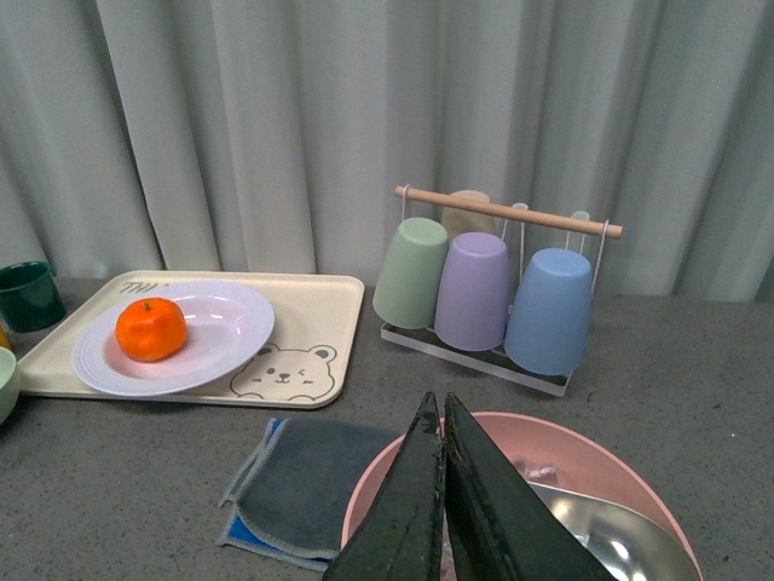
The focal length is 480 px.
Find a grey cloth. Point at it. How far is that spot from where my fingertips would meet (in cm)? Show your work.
Where the fingertips would meet: at (425, 404), depth ~ 10.0 cm
Grey cloth: at (292, 490), depth ~ 40.4 cm
Forward = object depth - fingertip depth = 40.4 - 10.0 = 30.4 cm
Right of the fingertips ~ -8.8 cm
Down from the fingertips ~ 14.1 cm
Straight-line distance = sqrt(forward**2 + right**2 + down**2) = sqrt(30.4**2 + (-8.8)**2 + 14.1**2) = 34.6 cm
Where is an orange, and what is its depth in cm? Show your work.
Pixel: (151, 329)
Edges: (137, 300), (165, 357)
Span in the image = sqrt((165 - 137)**2 + (357 - 300)**2) = 64 px
Physical span ~ 7.3 cm
Distance = focal length * physical span / span in the image = 480 * 7.3 / 64 = 54.8 cm
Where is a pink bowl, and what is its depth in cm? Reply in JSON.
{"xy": [589, 471], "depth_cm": 33.3}
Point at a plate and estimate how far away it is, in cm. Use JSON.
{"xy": [230, 317], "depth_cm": 63.7}
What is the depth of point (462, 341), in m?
0.500
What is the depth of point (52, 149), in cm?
63.9
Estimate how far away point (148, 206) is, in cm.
66.7
